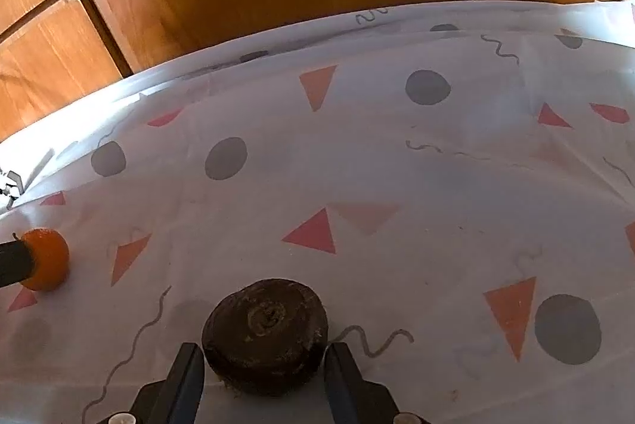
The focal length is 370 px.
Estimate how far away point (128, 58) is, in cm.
35.4
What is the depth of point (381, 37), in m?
0.28
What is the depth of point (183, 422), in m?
0.09
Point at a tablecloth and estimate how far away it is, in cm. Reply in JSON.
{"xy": [451, 226], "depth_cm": 14.9}
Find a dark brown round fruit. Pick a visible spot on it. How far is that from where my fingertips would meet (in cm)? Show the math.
Where the fingertips would meet: at (266, 355), depth: about 12.9 cm
Dark brown round fruit: at (266, 336), depth: about 11.8 cm
Ahead = object depth - fingertip depth = 11.8 - 12.9 = -1.1 cm
Right of the fingertips: about 0.0 cm
Down from the fingertips: about -1.0 cm
Total distance = sqrt(ahead^2 + right^2 + down^2) = sqrt((-1.1)^2 + 0.0^2 + (-1.0)^2) = 1.5 cm
